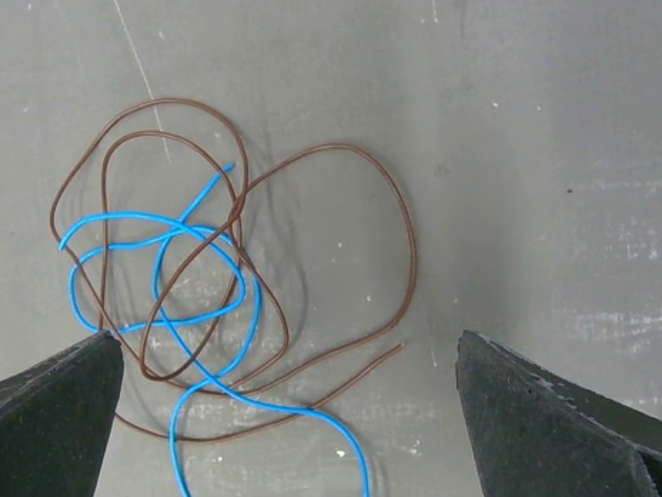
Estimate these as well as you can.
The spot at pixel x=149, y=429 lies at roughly 24.8 centimetres from the camera.
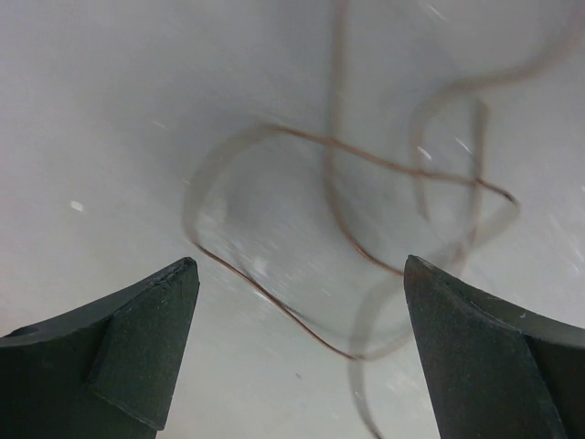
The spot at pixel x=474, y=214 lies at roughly 16.1 centimetres from the camera.
